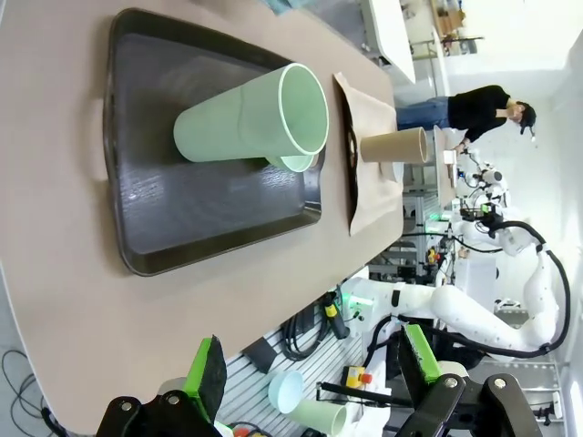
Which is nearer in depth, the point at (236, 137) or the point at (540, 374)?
the point at (236, 137)

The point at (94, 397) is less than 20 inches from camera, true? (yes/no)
yes

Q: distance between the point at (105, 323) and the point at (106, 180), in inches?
5.6 inches

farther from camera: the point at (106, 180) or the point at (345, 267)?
the point at (345, 267)

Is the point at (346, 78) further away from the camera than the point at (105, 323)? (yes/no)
yes

